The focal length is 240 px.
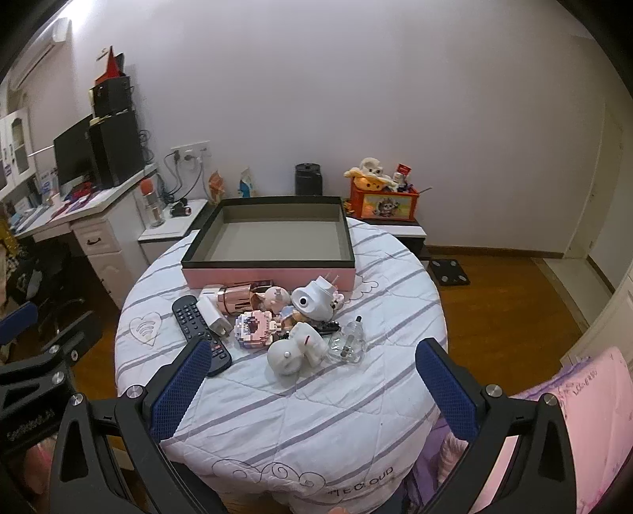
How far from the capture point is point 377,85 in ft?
3.07

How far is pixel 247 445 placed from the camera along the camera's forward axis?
0.21m

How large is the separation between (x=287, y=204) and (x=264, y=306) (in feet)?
0.92

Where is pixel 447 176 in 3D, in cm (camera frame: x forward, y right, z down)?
(125.2, 83.0, -58.2)

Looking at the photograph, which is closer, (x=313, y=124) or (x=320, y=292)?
(x=320, y=292)

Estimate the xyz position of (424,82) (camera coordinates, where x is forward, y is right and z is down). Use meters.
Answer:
(0.895, 0.596, -0.997)

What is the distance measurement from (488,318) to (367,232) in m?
1.21

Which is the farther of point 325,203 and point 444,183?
point 444,183

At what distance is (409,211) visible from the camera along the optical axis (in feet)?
3.79

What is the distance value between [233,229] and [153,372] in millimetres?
356

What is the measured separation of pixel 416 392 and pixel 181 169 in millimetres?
1467

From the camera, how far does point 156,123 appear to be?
3.217ft

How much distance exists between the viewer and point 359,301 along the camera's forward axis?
1.221 feet

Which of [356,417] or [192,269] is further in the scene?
[192,269]

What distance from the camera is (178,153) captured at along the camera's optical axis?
1.11 metres

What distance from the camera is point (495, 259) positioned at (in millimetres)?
1620

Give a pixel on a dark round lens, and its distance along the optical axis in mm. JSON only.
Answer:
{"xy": [303, 302], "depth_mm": 314}

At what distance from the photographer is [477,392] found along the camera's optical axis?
0.06 metres
